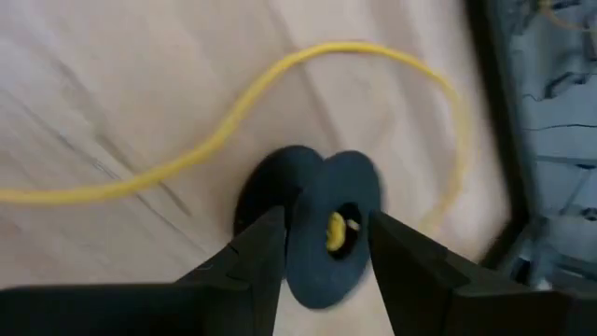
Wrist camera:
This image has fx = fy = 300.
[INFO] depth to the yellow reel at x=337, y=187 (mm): 134
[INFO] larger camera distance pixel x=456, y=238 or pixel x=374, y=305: pixel x=456, y=238
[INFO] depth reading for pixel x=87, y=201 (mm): 110
